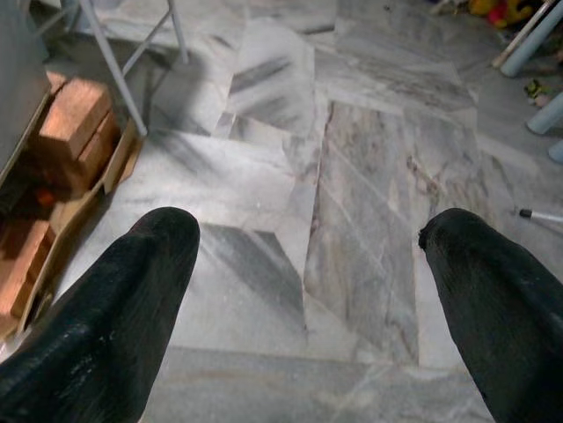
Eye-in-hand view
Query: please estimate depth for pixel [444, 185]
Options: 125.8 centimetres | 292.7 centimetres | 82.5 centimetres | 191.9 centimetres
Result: 125.8 centimetres
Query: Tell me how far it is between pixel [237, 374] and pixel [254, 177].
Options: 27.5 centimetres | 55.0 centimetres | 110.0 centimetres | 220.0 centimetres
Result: 55.0 centimetres
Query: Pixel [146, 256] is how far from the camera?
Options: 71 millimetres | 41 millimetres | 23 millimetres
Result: 71 millimetres
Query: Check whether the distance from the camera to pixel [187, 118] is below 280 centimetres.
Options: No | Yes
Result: Yes
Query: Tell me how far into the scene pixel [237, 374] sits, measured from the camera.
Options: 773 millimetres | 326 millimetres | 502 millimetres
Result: 773 millimetres
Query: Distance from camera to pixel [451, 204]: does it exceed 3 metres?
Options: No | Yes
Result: No
